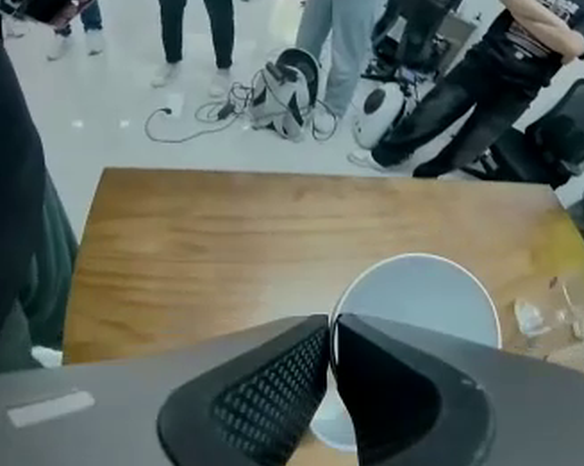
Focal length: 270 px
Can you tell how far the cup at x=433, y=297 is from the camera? About 5.0 in
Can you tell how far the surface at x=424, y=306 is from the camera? About 5.0 in
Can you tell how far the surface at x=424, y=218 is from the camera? About 15.1 in
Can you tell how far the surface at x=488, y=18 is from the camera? About 59.3 in
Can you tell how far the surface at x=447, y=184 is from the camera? About 17.1 in
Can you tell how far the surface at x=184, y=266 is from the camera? About 11.3 in
